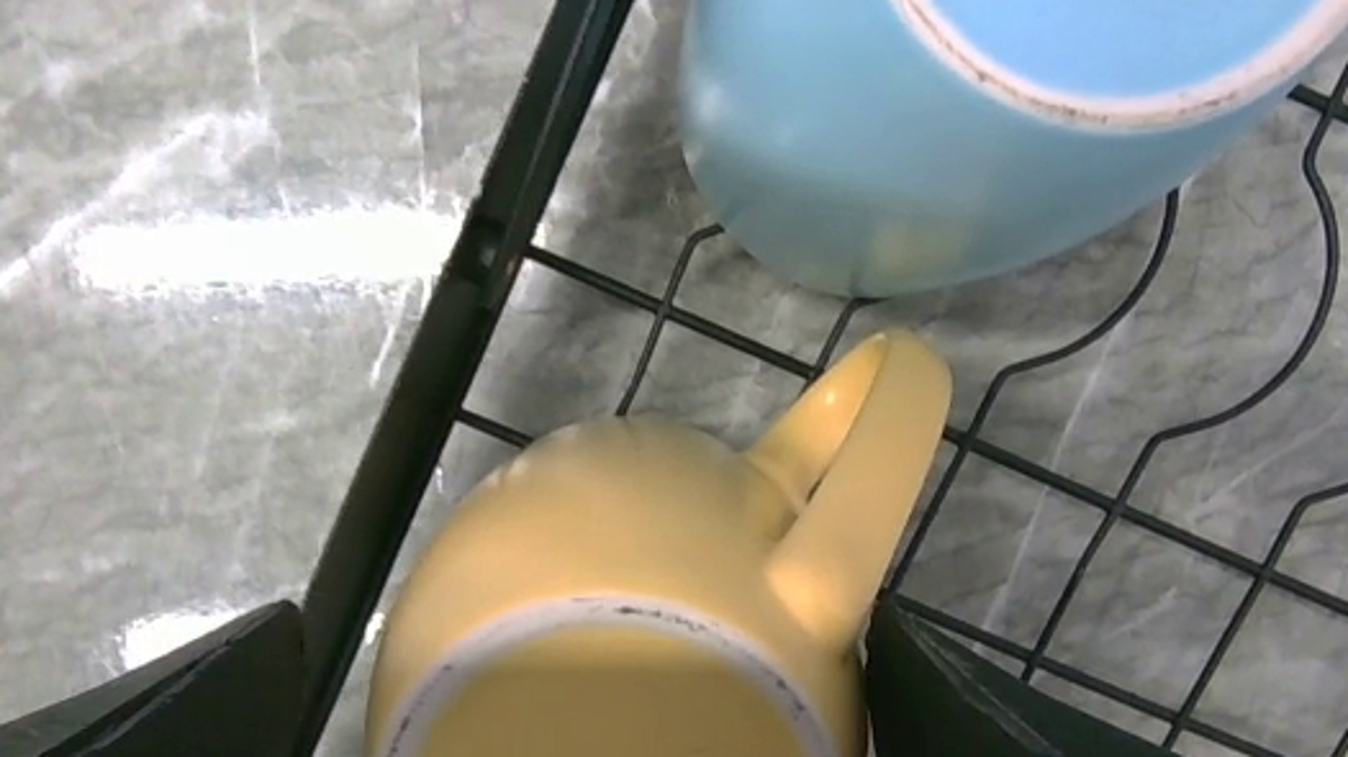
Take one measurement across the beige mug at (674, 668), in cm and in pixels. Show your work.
Real size ≈ 6.2 cm
Edges: (392, 607), (864, 710)
Size in the image = √((864 - 392)² + (710 - 607)²) = 483 px
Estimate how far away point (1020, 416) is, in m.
0.233
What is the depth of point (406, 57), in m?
0.226
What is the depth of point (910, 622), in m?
0.136
